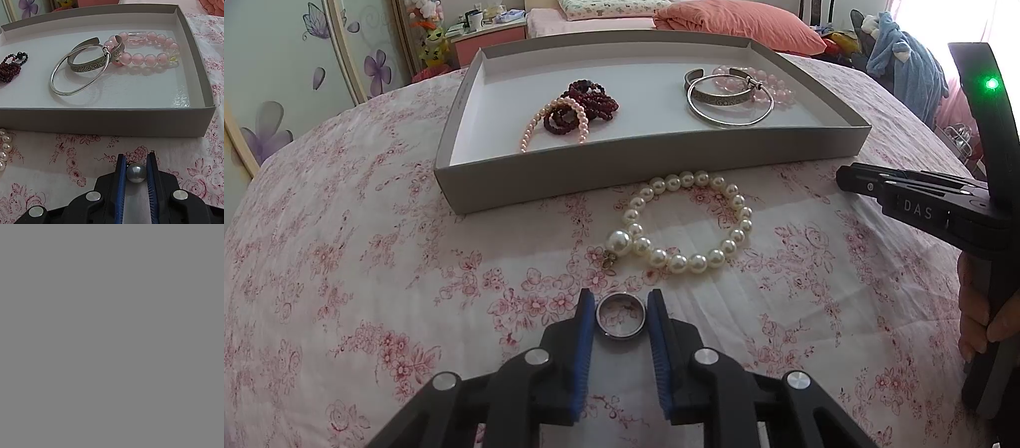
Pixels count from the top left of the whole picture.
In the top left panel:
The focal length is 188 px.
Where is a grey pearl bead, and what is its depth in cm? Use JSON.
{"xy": [136, 172], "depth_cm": 11.6}
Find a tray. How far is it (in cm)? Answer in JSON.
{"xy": [76, 122], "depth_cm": 12.7}
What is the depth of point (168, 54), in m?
0.20
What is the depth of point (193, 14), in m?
0.29
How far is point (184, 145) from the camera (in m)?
0.14
